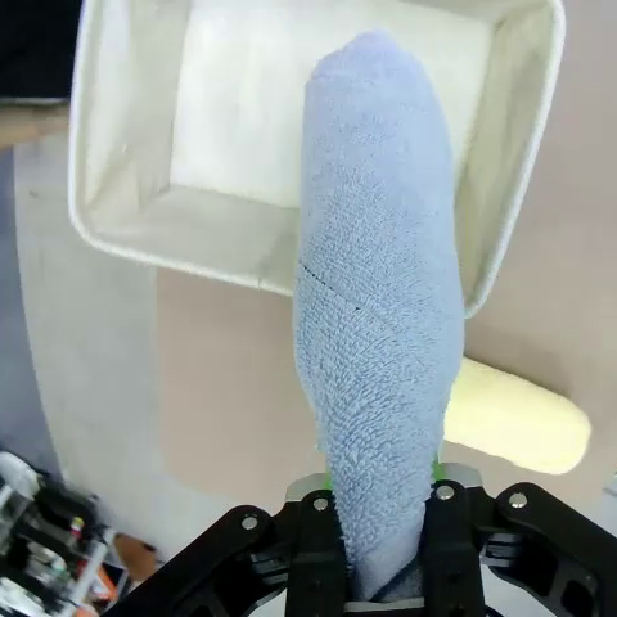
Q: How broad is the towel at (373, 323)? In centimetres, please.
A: 5.4 centimetres
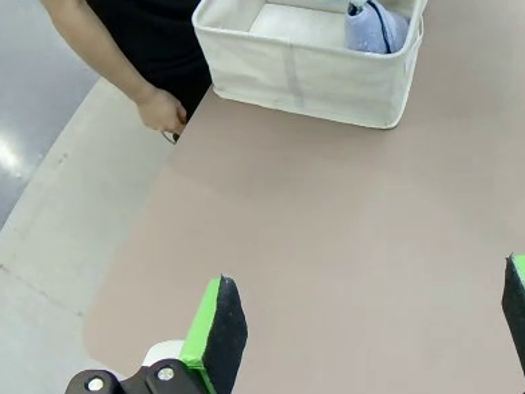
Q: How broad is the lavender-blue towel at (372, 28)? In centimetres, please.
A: 5.9 centimetres
